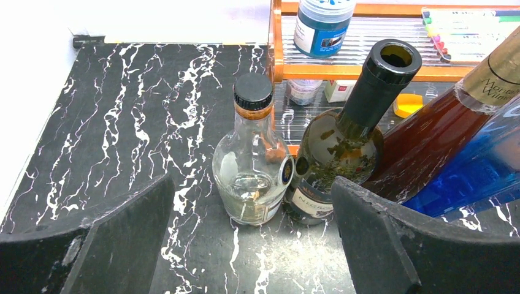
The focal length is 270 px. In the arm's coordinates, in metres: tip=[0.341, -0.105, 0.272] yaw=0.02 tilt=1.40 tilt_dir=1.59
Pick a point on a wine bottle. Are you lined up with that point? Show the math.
Wine bottle: at (340, 150)
Where the gripper would land, going straight down: (248, 252)
Offset right in the picture ≈ 0.075 m
Offset up in the picture ≈ 0.052 m
Picture right, in the arm's axes = (cos(yaw), sin(yaw)) = (cos(0.02), sin(0.02)) = (1.000, 0.020)
Picture up, in the arm's axes = (-sin(yaw), cos(yaw)) = (-0.020, 1.000)
Move = offset right × picture right + offset up × picture up = 0.075 × (1.000, 0.020) + 0.052 × (-0.020, 1.000) = (0.074, 0.053) m
Target = tip + move = (0.341, -0.105) + (0.074, 0.053) = (0.415, -0.052) m
Length of the move = √(0.074² + 0.053²) = 0.091 m
Lined up (within 0.02 m)? 0.091 ≥ 0.02, so no
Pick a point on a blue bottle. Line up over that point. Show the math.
Blue bottle: at (477, 180)
Where the gripper would land, going straight down: (248, 252)
Offset right in the picture ≈ 0.211 m
Offset up in the picture ≈ 0.038 m
Picture right, in the arm's axes = (cos(yaw), sin(yaw)) = (cos(0.02), sin(0.02)) = (1.000, 0.020)
Picture up, in the arm's axes = (-sin(yaw), cos(yaw)) = (-0.020, 1.000)
Move = offset right × picture right + offset up × picture up = 0.211 × (1.000, 0.020) + 0.038 × (-0.020, 1.000) = (0.210, 0.042) m
Target = tip + move = (0.341, -0.105) + (0.210, 0.042) = (0.551, -0.063) m
Length of the move = √(0.210² + 0.042²) = 0.214 m
Lined up already (within 0.02 m)? 0.214 ≥ 0.02, so no
